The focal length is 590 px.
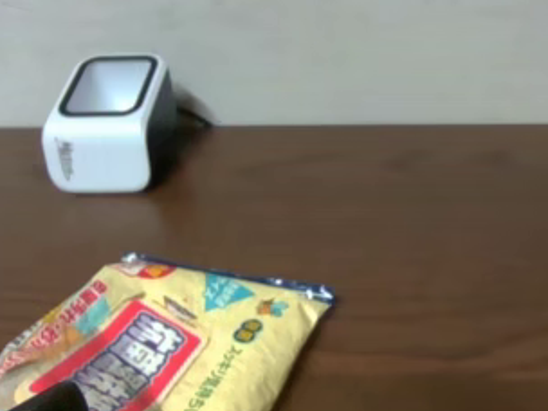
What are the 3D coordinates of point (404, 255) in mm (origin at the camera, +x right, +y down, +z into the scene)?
(92, 35, 402)

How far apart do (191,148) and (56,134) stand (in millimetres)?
128

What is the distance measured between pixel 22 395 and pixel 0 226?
28.4 cm

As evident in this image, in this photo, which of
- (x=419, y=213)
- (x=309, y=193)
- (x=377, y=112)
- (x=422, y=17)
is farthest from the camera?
(x=377, y=112)

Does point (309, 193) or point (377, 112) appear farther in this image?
point (377, 112)

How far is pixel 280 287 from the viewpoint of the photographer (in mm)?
356

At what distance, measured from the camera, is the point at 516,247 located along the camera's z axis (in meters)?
0.392

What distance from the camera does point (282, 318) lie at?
326 millimetres

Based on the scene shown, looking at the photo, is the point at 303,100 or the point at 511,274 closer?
the point at 511,274

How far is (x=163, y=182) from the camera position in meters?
0.534

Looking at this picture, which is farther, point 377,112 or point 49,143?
point 377,112

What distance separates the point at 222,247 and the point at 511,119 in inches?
13.24

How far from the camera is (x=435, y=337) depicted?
0.328m

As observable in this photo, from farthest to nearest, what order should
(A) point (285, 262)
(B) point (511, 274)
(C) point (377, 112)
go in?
(C) point (377, 112), (A) point (285, 262), (B) point (511, 274)

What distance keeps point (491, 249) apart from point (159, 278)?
0.223 m

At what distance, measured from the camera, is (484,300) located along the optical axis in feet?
1.148

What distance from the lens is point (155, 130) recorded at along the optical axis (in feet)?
1.716

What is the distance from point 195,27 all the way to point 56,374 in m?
0.411

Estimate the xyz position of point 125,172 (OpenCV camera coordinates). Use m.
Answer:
(-0.119, -0.027, 0.511)

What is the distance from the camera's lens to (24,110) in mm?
672

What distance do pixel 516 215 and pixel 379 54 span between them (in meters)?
0.226

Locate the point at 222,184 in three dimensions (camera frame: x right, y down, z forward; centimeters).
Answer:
(-4.2, -1.8, 52.3)

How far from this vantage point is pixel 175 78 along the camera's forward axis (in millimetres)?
621
